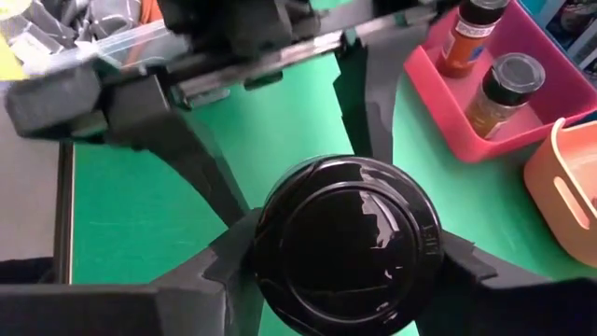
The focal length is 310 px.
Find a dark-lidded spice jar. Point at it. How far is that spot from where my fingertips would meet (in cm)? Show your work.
Where the fingertips would meet: at (331, 222), depth ≈ 10.9 cm
Dark-lidded spice jar: at (515, 76), depth ≈ 26.3 cm
Forward = object depth - fingertip depth = 26.3 - 10.9 = 15.4 cm
Right of the fingertips ≈ 17.5 cm
Down from the fingertips ≈ -10.0 cm
Total distance = √(forward² + right² + down²) = √(15.4² + 17.5² + (-10.0)²) = 25.4 cm
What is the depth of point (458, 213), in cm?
32.9
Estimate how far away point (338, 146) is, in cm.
37.7
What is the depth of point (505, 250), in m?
0.310
